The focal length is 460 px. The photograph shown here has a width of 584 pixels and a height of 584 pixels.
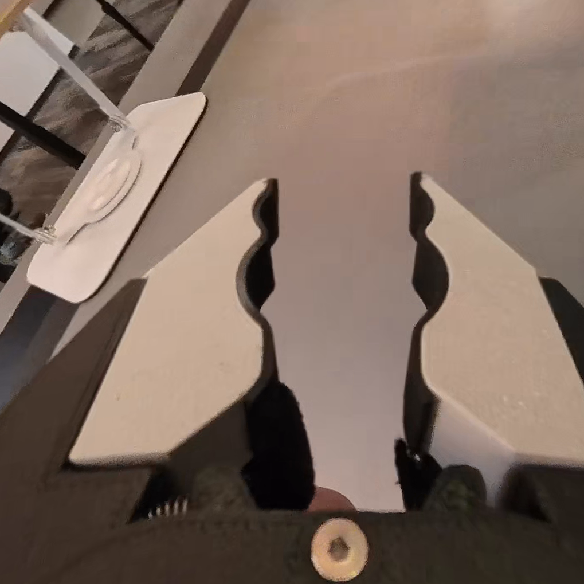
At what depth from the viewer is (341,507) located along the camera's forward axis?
0.199m

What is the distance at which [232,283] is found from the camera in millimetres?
94

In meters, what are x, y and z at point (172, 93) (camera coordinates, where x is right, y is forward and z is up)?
(-0.130, 0.504, 0.223)

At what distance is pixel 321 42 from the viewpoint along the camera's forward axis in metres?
0.358

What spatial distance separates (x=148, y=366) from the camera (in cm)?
8.0

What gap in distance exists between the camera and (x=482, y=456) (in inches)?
2.57

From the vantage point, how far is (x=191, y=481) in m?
0.071

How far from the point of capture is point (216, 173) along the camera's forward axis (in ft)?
1.216

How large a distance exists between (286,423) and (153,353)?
14.9cm

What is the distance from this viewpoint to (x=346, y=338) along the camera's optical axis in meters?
0.228

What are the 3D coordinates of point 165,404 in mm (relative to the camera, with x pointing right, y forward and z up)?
(-18, 74, -16)

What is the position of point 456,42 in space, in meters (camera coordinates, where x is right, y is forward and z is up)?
(0.103, 0.259, 0.156)

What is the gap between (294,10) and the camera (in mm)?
413
